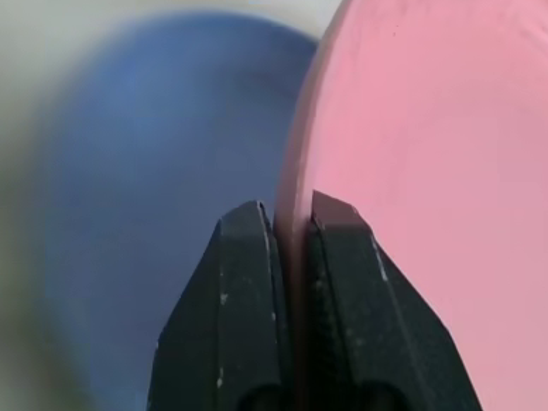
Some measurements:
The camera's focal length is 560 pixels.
In terms of distance from the camera, does point column 211, row 359 exceed point column 181, row 74?
no

What's the camera's distance to point column 468, row 96? Use a full sentence.
The distance between the lens and point column 468, row 96 is 0.163 m.

Which has more distance from the camera: point column 310, row 250 or point column 415, row 233? Use a full sentence.
Seen from the camera, of point column 415, row 233 and point column 310, row 250 the further one is point column 415, row 233.

I'd like the distance from the camera to point column 476, row 206. Use a full sentence.
Measured from the camera, point column 476, row 206 is 0.156 m away.

What's the distance to point column 326, row 79 from the camera position? Use a full sentence.
The estimated depth of point column 326, row 79 from the camera is 0.092 m.

